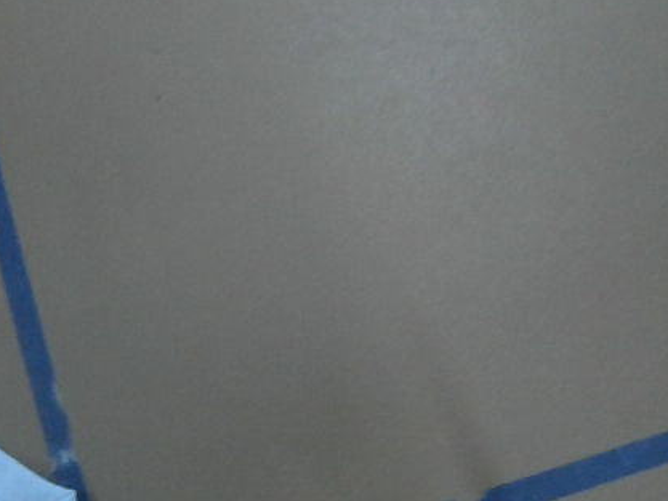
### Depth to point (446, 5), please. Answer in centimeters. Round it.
About 30 centimeters.

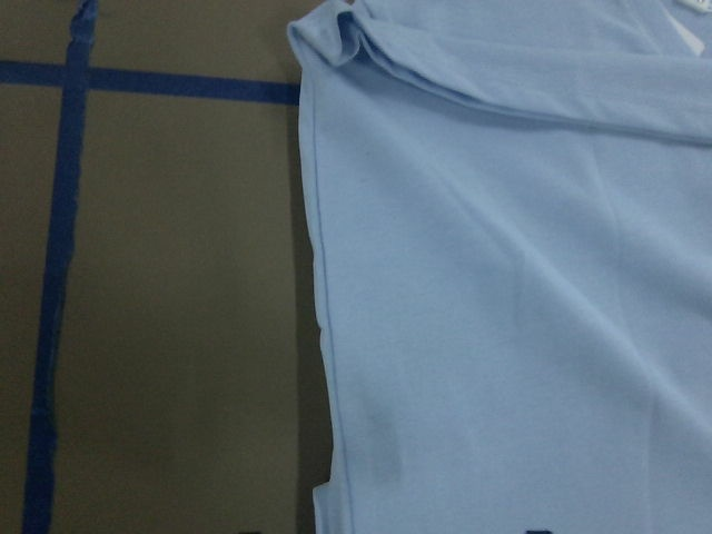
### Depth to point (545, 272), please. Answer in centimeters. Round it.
About 23 centimeters.

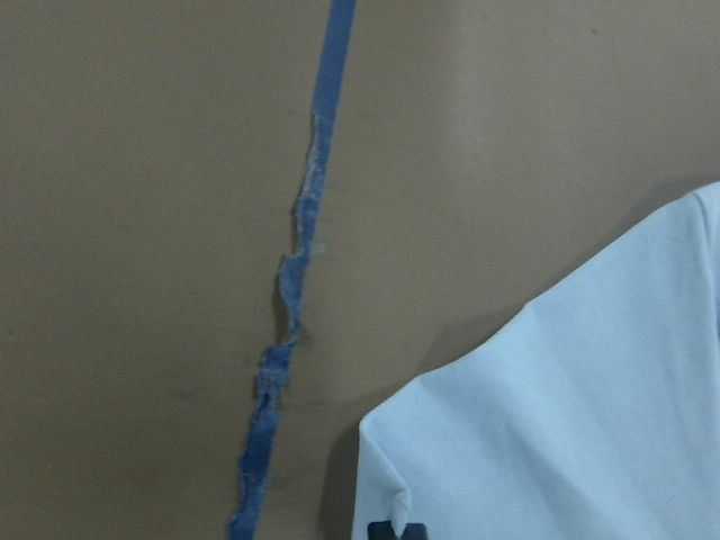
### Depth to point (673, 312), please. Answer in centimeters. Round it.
About 22 centimeters.

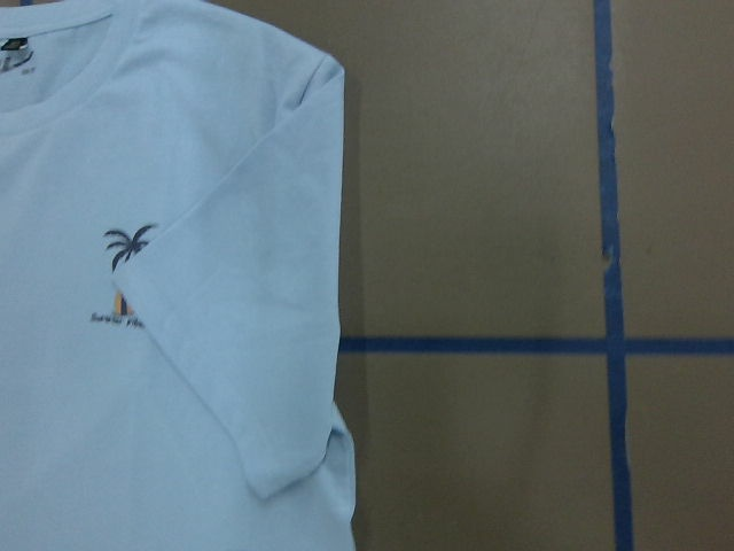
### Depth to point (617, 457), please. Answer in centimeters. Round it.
About 30 centimeters.

